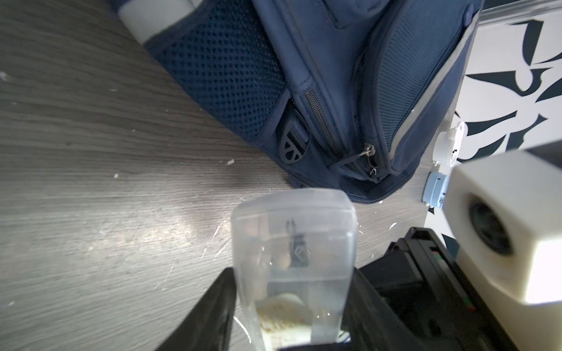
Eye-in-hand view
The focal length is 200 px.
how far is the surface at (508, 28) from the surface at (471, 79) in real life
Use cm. Straight line: 14.1 cm.
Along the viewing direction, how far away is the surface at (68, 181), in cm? About 10.6 cm.
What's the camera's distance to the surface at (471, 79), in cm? 62.4 cm, roughly.
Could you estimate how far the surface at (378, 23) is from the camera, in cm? Roughly 12.6 cm from the viewpoint.
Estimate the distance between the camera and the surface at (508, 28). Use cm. Estimated at 56.9 cm.
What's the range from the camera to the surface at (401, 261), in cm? Roughly 11.1 cm.
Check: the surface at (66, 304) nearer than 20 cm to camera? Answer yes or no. yes
